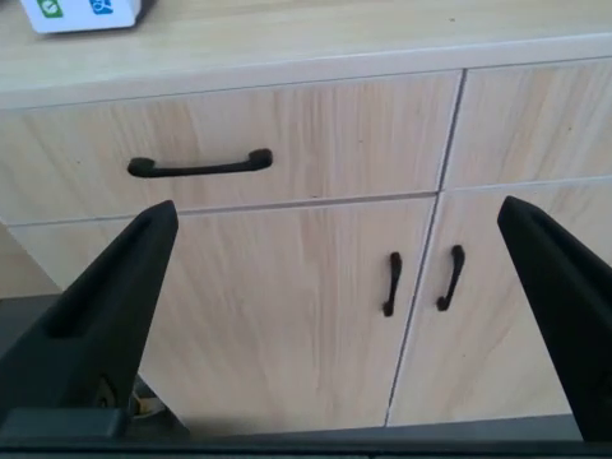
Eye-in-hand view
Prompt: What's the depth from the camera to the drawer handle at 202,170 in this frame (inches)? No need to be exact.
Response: Close to 15in.

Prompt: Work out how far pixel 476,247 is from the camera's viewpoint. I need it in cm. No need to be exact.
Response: Estimated at 56cm.

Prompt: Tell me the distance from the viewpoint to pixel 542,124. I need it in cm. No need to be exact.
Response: 40cm or so.

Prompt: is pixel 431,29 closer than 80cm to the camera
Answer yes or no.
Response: yes

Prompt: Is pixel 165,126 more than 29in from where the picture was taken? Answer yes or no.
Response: no

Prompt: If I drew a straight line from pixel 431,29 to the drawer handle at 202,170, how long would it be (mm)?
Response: About 238mm, straight-line.

